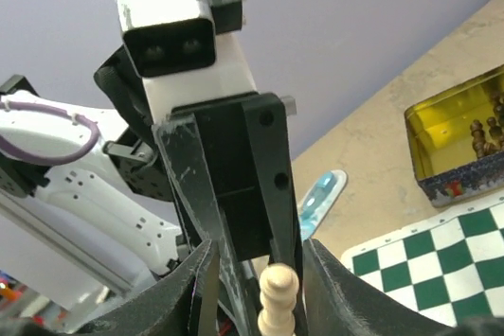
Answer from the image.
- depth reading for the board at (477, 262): 17.9 in.
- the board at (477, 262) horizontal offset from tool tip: Right: 9.3 in.
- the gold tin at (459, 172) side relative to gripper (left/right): Right.
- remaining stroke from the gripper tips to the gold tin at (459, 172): 10.1 in.
